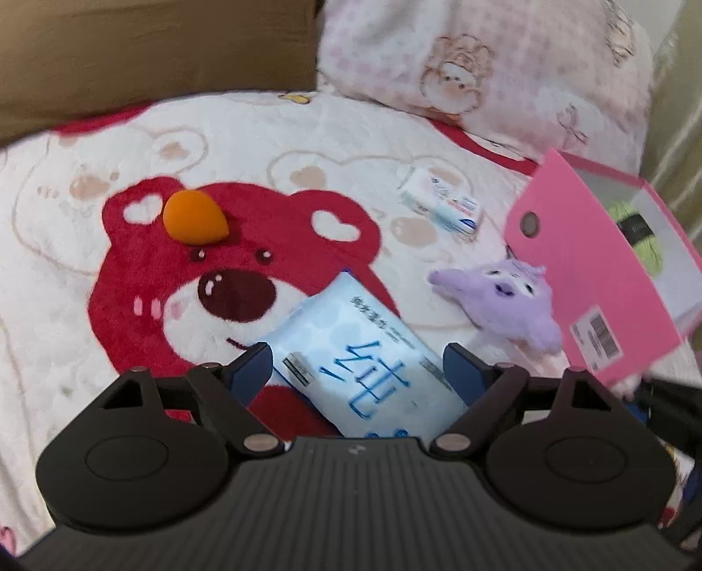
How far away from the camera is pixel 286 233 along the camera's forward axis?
250 millimetres

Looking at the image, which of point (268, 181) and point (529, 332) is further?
point (268, 181)

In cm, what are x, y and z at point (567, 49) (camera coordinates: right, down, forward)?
(32.5, -33.7, 33.2)

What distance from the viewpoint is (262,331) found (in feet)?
0.657

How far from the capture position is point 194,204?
20.5 centimetres

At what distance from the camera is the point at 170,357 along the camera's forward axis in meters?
0.171

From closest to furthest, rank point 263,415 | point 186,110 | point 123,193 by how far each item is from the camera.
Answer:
1. point 263,415
2. point 123,193
3. point 186,110

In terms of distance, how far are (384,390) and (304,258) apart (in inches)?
4.52

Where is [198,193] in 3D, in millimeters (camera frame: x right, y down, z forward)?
(-110, -55, 210)

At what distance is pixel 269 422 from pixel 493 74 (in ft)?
1.570

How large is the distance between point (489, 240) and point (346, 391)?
0.723 feet

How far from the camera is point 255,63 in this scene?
32.0cm

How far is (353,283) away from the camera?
0.679ft

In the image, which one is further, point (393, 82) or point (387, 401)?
point (393, 82)

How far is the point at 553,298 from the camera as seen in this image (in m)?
0.258

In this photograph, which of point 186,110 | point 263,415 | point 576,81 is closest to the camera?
point 263,415

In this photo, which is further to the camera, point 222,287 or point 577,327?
point 577,327

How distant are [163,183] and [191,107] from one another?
0.123 meters

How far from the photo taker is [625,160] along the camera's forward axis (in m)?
0.418

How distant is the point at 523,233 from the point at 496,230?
0.036m

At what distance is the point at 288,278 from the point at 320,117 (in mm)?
218

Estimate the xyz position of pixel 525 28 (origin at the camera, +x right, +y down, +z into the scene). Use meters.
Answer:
(0.243, -0.344, 0.322)

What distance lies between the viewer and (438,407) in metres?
0.165
